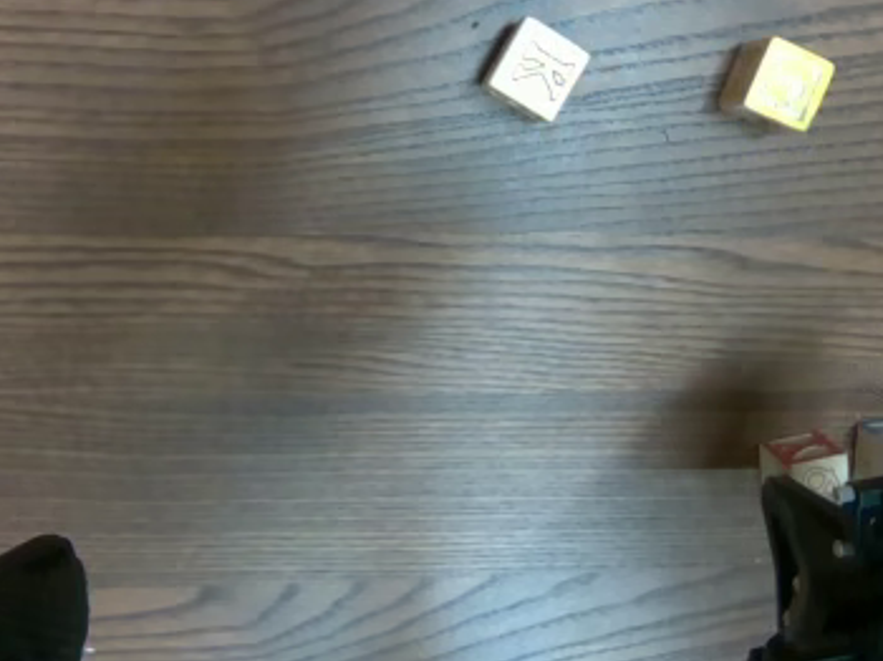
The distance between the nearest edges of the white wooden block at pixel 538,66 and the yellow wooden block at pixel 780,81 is 63 millimeters.
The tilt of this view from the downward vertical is 14°.
